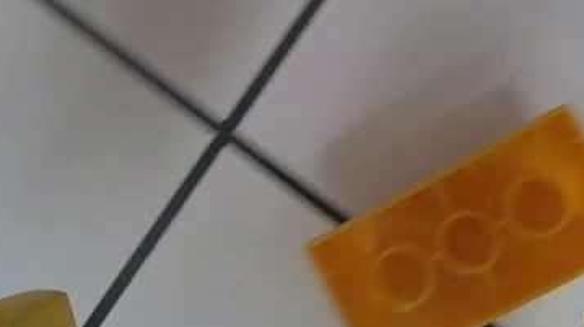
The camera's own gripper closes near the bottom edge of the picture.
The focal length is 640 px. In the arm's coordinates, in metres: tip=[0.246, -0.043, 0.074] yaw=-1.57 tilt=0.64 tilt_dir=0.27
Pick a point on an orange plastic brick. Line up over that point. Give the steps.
Orange plastic brick: at (477, 243)
Spot straight below the gripper: (367, 276)
Error right in the picture ~ 0.023 m
Error up in the picture ~ 0.007 m
Picture right, in the arm's axes = (cos(yaw), sin(yaw)) = (cos(-1.57), sin(-1.57)) = (0.001, -1.000)
Picture up, in the arm's axes = (-sin(yaw), cos(yaw)) = (1.000, 0.001)
Move = error right * picture right + error up * picture up = 0.023 * (0.001, -1.000) + 0.007 * (1.000, 0.001) = (0.007, -0.023) m
Goal = tip + move = (0.246, -0.043) + (0.007, -0.023) = (0.253, -0.066) m
Distance to move = sqrt(0.007**2 + (-0.023)**2) = 0.024 m
Already lined up (within 0.02 m)? 0.024 >= 0.02, so no
